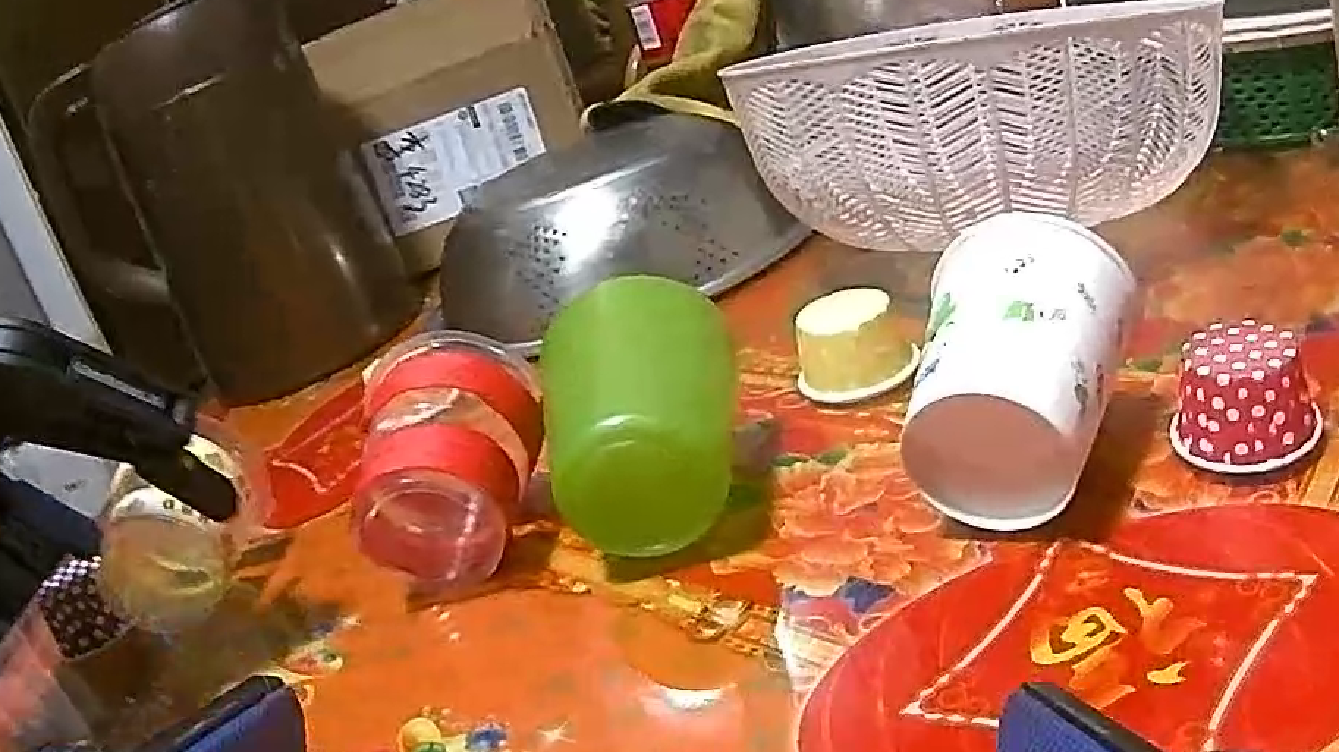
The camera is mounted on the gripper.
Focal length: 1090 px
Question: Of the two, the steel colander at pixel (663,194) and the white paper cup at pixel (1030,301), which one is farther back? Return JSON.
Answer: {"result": "steel colander"}

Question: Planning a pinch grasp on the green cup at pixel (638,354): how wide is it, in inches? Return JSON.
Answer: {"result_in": 2.4}

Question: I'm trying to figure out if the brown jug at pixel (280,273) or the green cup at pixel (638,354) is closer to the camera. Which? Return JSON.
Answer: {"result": "green cup"}

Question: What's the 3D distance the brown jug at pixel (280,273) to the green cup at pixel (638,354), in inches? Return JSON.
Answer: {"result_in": 15.2}

